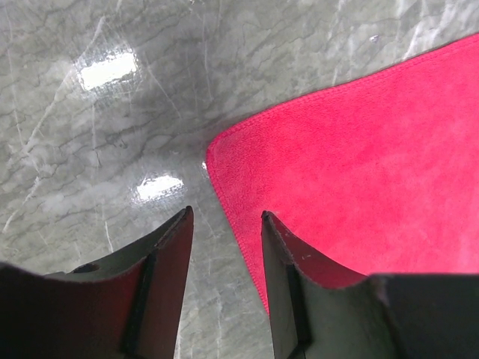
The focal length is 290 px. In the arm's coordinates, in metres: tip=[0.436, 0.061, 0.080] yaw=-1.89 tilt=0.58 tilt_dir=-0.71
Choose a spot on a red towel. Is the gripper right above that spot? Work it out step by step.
Red towel: pixel (364, 164)
Spot straight below the gripper: (208, 174)
Offset right in the picture ≈ 0.128 m
Offset up in the picture ≈ 0.000 m
Picture right, in the arm's axes = (cos(yaw), sin(yaw)) = (cos(-1.89), sin(-1.89)) = (-0.314, -0.949)
Picture up, in the arm's axes = (-sin(yaw), cos(yaw)) = (0.949, -0.314)
Move = offset right · picture right + offset up · picture up = 0.128 · (-0.314, -0.949) + 0.000 · (0.949, -0.314) = (-0.040, -0.121) m
Goal = tip + move = (0.436, 0.061) + (-0.040, -0.121) = (0.396, -0.060) m
Distance to move = √((-0.040)² + (-0.121)²) = 0.127 m
Lined up (within 0.02 m)? 0.127 ≥ 0.02, so no
